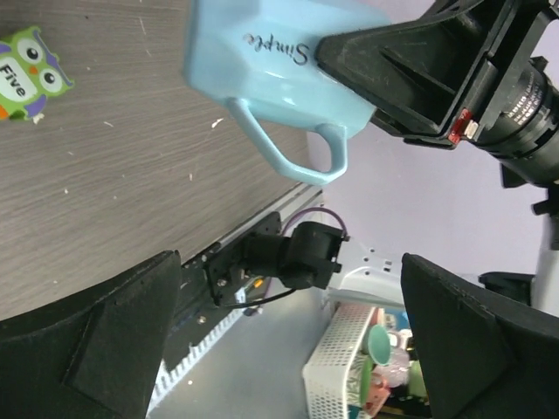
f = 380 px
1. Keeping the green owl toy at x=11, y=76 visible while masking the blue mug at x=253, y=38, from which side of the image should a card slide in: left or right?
right
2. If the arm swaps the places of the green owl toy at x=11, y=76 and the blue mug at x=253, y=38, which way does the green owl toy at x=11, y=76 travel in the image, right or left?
right
